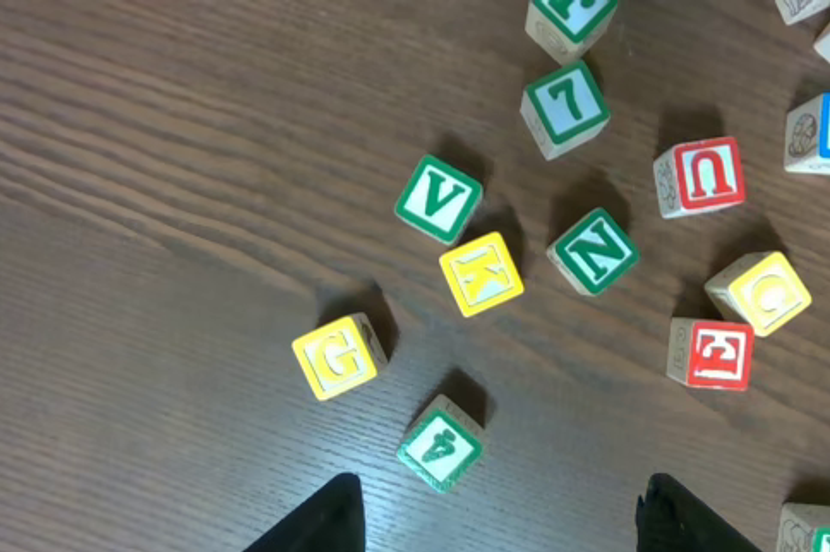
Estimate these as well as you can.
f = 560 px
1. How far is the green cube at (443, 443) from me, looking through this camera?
25.3 cm.
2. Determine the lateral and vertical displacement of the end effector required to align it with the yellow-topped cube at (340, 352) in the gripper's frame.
Left 7.0 cm, down 5.5 cm.
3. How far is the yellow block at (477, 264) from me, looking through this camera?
24.9 cm.
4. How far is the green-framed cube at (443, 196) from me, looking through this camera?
24.7 cm.
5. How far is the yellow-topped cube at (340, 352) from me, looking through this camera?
24.9 cm.
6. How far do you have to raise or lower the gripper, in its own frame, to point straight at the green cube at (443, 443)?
Down 9.3 cm.
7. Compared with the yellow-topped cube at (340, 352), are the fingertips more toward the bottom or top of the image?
Bottom.
